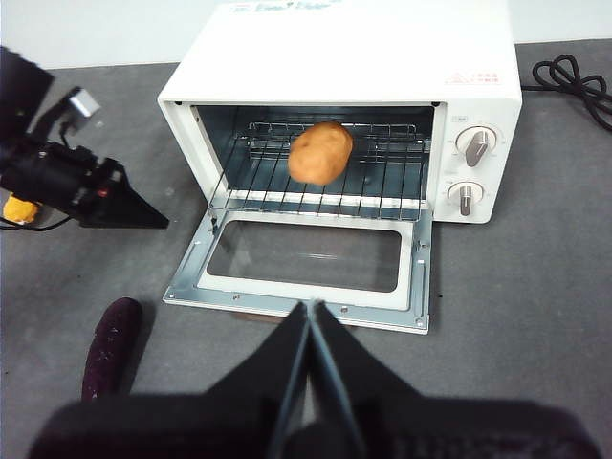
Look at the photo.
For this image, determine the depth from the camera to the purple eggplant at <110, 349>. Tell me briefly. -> Close to 461 mm.
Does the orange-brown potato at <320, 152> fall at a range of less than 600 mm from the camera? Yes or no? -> Yes
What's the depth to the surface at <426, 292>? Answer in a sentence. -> That's 455 mm.
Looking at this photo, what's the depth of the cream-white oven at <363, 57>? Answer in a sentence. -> The cream-white oven at <363, 57> sits about 454 mm away.
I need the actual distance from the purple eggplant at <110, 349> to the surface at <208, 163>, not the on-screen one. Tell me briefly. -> Close to 237 mm.
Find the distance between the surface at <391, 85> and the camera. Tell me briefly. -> Around 417 mm.
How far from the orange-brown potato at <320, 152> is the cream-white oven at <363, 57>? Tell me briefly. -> About 108 mm, straight-line.
